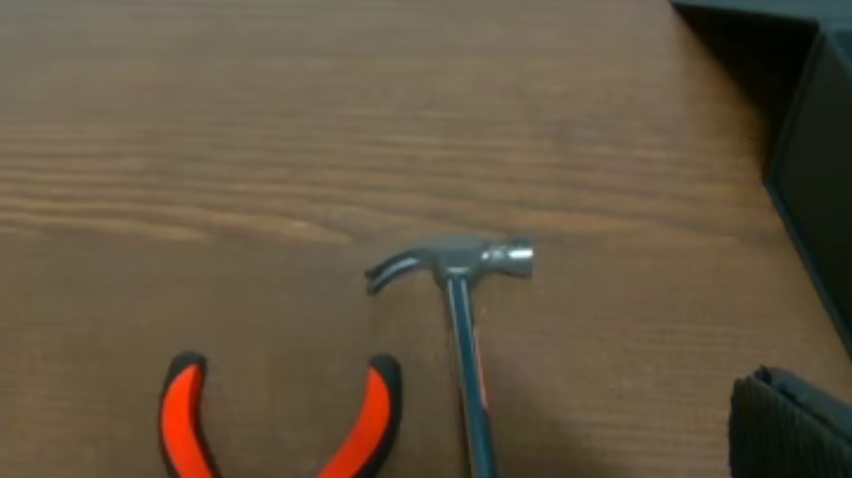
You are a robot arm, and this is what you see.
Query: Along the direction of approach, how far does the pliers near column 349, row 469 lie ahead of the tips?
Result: Roughly 0.096m
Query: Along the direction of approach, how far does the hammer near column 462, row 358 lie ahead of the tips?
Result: Roughly 0.139m
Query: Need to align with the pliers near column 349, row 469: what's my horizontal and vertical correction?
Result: 0.003m left, 0.126m down
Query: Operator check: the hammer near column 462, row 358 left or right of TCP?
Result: Right
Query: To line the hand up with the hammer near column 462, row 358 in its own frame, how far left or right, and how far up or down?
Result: 0.037m right, 0.120m down
